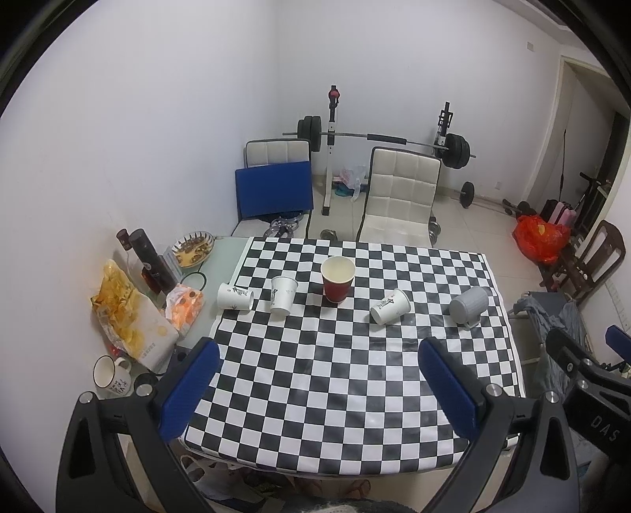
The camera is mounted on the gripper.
Any checkered tablecloth in view?
yes
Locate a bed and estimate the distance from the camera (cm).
no bed in this image
Find a white paper cup. Give the pixel, then the depth in cm.
(x=283, y=295), 60.3 centimetres
Work out which of the spot at (x=395, y=235) and the spot at (x=225, y=123) is closer to the camera.
spot at (x=225, y=123)
